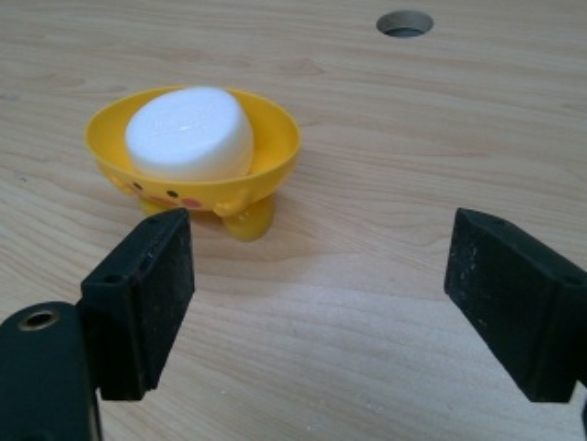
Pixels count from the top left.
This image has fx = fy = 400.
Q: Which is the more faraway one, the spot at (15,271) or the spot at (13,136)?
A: The spot at (13,136) is further away.
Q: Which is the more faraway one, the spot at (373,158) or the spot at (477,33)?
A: The spot at (477,33) is further away.
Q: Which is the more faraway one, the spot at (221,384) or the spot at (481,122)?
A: The spot at (481,122) is further away.
